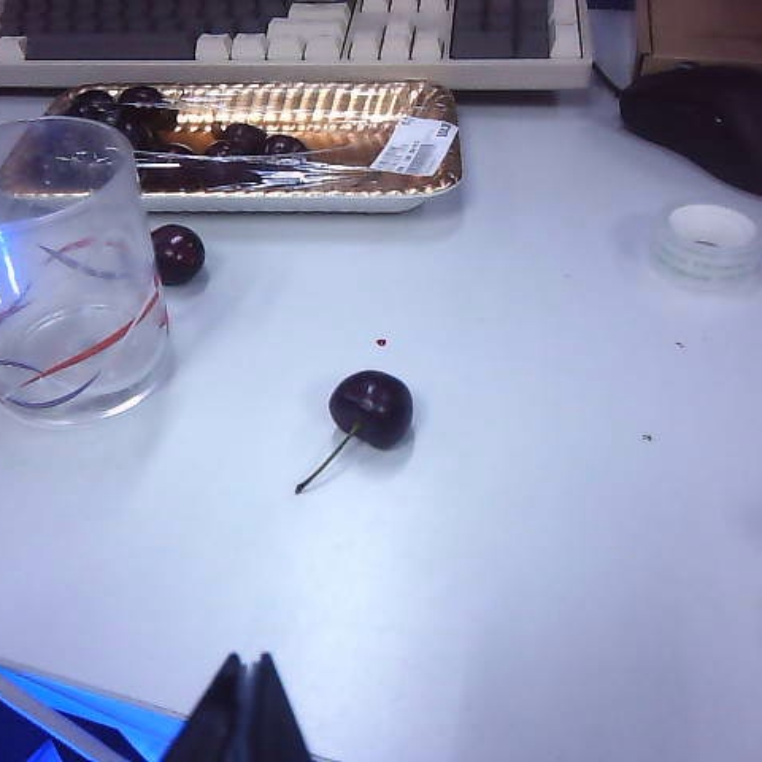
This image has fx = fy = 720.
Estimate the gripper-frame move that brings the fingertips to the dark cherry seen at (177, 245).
Left: 60 mm, then down: 39 mm, then forward: 250 mm.

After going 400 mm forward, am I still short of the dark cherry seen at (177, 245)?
No.

